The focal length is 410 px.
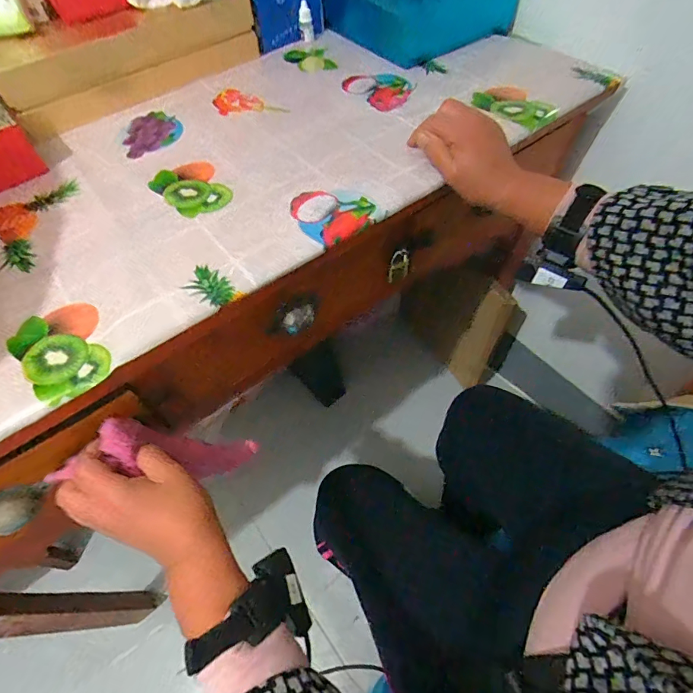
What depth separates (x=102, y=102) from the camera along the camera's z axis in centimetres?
60.6

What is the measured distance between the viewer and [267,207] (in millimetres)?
456

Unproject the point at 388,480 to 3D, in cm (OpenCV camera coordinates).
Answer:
(7.0, 22.2, 68.9)

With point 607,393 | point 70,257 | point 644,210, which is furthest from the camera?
point 607,393

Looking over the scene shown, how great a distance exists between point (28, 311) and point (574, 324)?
3.349 feet

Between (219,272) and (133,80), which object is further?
(133,80)

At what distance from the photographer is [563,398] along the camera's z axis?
1.090 metres

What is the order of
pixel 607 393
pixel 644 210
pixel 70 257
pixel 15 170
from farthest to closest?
pixel 607 393, pixel 15 170, pixel 70 257, pixel 644 210

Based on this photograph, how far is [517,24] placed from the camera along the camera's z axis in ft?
2.593

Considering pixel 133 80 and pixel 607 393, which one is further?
pixel 607 393

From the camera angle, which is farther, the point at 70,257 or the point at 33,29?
the point at 33,29

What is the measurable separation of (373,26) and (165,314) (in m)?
0.605

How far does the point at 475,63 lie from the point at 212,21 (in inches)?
15.20

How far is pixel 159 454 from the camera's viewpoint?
0.378 m

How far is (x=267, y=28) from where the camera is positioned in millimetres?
675

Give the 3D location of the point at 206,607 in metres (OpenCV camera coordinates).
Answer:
(-0.108, 0.200, 0.318)

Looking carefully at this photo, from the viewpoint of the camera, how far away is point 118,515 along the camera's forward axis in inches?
13.02

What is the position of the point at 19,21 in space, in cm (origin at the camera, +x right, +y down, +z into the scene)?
(-41.2, -41.0, 52.3)

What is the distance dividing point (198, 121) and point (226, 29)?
169mm

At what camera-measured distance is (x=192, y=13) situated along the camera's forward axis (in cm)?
58.3

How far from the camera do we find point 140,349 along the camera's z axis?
356mm

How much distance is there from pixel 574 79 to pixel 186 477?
0.696m

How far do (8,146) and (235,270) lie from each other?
326mm
